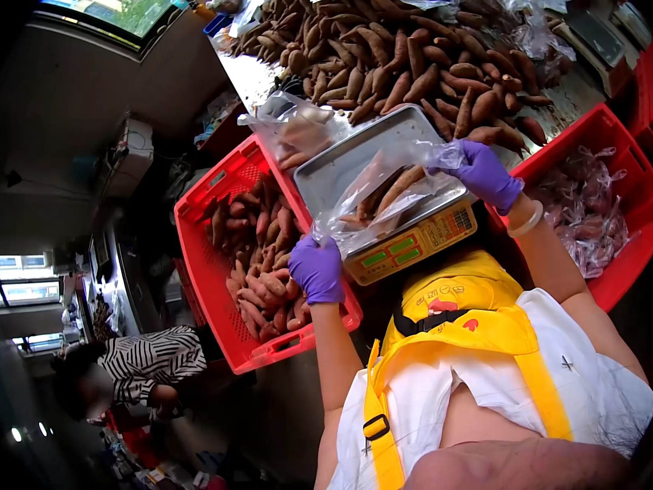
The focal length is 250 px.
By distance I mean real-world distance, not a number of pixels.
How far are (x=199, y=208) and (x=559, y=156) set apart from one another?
1.26m

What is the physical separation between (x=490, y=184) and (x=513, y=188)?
35 millimetres

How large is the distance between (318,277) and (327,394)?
0.20 meters

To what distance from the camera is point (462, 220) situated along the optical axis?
1.682 ft

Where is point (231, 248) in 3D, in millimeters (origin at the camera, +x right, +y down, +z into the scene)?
(-357, 12, 895)

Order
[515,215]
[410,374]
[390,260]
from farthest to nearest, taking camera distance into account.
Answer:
[390,260] > [515,215] > [410,374]

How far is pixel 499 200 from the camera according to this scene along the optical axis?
0.853ft

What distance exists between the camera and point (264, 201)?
865mm

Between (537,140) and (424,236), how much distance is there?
45.0cm

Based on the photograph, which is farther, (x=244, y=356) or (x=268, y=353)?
(x=244, y=356)

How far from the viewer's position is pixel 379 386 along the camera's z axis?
8.79 inches

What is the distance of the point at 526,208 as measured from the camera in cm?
25.5

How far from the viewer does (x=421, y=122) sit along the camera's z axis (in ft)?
1.61

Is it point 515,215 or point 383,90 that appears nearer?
point 515,215

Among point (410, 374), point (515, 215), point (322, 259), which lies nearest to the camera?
point (410, 374)

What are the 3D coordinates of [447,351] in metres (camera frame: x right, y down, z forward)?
(0.129, 0.115, 0.230)

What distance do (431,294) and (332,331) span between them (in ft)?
0.57

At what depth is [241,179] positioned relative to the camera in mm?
807

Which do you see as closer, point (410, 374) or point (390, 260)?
point (410, 374)

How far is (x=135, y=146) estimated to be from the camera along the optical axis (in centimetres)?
128.2

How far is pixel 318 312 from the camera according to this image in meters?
0.39

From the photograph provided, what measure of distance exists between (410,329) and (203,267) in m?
0.72

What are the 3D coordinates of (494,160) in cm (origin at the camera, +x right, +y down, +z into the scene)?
(21.8, -11.2, 26.2)
